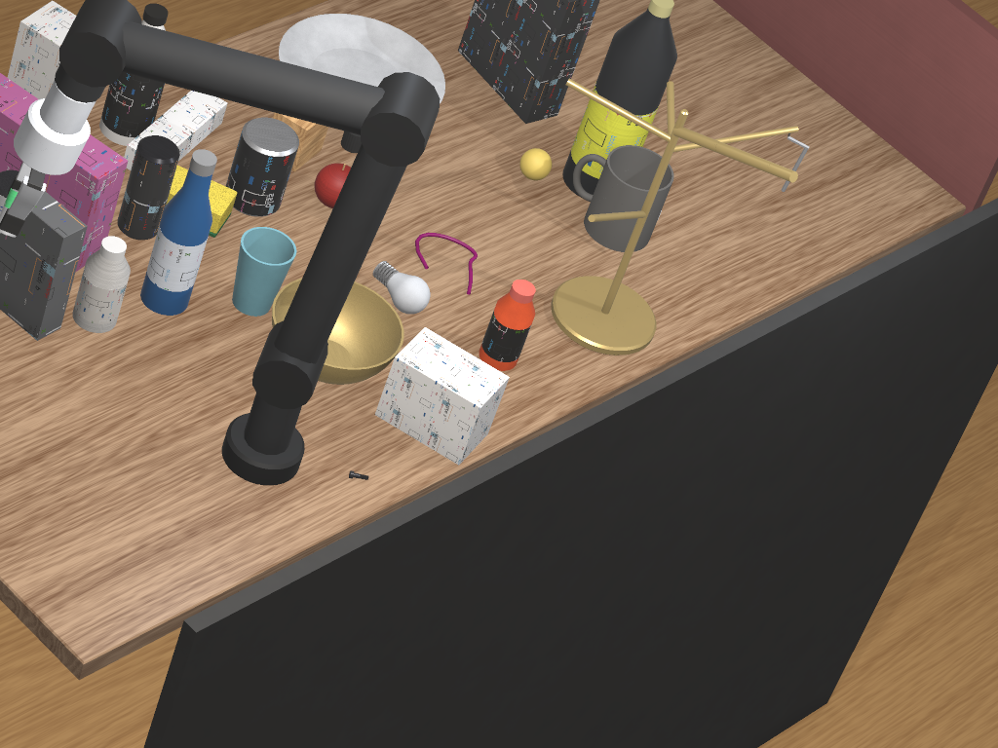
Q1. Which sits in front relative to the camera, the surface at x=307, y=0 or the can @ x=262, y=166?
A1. The can @ x=262, y=166.

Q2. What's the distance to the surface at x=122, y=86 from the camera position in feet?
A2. About 14.9 feet.

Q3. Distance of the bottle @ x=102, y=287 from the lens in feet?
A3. About 14.1 feet.

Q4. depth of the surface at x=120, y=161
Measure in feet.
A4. About 14.2 feet.

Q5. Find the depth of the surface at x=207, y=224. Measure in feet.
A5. About 14.1 feet.

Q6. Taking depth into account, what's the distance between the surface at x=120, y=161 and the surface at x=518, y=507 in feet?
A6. About 2.1 feet.

